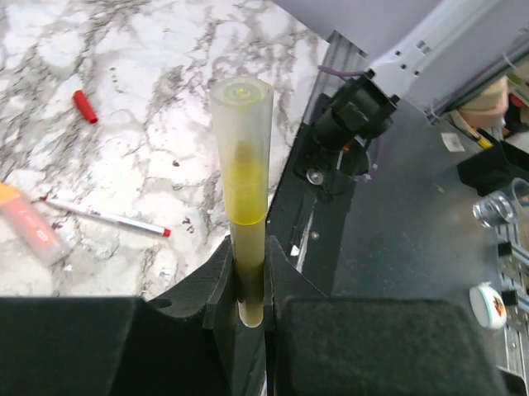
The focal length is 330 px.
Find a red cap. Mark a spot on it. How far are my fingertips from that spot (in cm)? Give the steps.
Where the fingertips would meet: at (252, 243), depth ~ 14.9 cm
Red cap: at (83, 106), depth ~ 38.3 cm
Forward = object depth - fingertip depth = 38.3 - 14.9 = 23.4 cm
Right of the fingertips ~ -21.2 cm
Down from the fingertips ~ -13.4 cm
Total distance = sqrt(forward**2 + right**2 + down**2) = sqrt(23.4**2 + (-21.2)**2 + (-13.4)**2) = 34.3 cm
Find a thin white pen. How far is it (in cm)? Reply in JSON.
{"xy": [104, 216], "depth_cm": 34.9}
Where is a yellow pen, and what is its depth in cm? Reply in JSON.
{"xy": [242, 124], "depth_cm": 6.1}
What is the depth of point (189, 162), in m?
0.430
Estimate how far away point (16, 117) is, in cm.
35.2
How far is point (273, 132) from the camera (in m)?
0.521
